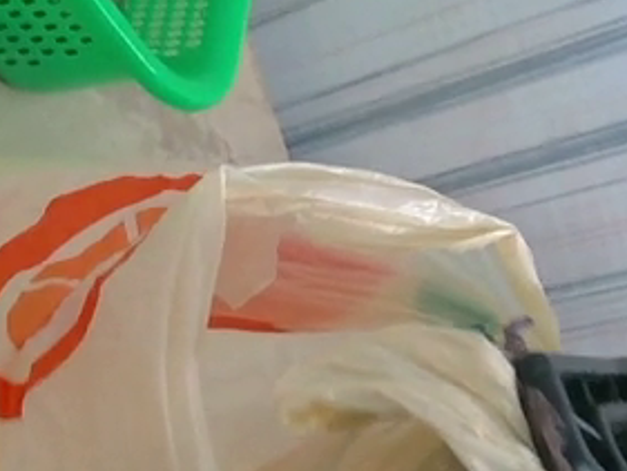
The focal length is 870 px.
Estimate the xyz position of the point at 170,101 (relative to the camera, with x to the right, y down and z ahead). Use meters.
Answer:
(-0.064, -0.058, 0.392)

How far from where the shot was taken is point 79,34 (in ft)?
1.256

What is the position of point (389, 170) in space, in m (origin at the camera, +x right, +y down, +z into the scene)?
(0.064, -0.053, 0.766)

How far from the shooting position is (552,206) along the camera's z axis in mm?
727

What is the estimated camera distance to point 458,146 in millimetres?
742

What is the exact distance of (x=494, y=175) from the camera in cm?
73.8

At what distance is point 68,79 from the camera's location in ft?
1.357

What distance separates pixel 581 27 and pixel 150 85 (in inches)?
16.75

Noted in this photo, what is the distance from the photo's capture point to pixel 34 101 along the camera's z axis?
45.1 centimetres

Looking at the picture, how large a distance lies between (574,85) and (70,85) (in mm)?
429

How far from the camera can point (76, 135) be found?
475 mm

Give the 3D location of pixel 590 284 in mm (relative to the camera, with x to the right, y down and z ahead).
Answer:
(227, 42, 730)

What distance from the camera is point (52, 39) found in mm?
389

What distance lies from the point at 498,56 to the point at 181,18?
13.08 inches

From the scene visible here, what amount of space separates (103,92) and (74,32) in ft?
0.414

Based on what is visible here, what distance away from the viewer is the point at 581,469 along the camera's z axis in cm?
11.0
